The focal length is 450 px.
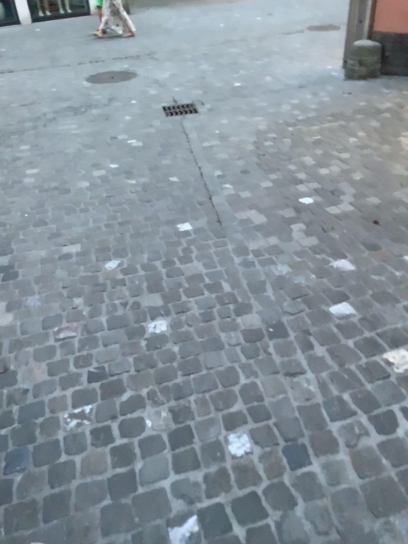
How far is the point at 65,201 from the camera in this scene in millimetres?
3252

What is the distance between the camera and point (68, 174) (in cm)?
372

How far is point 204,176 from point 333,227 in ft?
4.04

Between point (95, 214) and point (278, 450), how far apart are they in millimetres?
2082

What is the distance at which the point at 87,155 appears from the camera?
13.4 feet

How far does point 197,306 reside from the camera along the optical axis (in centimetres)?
213

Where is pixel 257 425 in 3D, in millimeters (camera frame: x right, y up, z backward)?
(187, -551, -1554)

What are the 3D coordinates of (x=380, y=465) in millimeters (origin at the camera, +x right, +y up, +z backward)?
(553, -622, -1399)

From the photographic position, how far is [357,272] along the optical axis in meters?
2.26

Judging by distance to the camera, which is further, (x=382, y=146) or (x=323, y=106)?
(x=323, y=106)

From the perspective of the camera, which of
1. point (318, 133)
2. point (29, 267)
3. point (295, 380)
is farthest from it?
point (318, 133)

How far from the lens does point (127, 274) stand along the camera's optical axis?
2.39m

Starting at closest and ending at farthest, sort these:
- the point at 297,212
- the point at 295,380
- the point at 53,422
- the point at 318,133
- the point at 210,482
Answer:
the point at 210,482, the point at 53,422, the point at 295,380, the point at 297,212, the point at 318,133

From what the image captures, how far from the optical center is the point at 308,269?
2318 mm

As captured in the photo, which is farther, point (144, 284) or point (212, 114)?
point (212, 114)

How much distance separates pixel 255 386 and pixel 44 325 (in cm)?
102

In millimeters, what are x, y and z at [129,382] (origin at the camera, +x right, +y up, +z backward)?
(-286, -453, -1746)

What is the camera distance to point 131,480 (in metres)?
1.40

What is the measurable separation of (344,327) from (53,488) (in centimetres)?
128

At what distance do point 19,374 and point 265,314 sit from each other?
108 centimetres

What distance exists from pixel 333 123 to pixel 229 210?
2018 millimetres

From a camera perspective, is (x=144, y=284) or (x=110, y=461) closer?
(x=110, y=461)

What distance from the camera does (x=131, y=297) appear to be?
2.21 metres
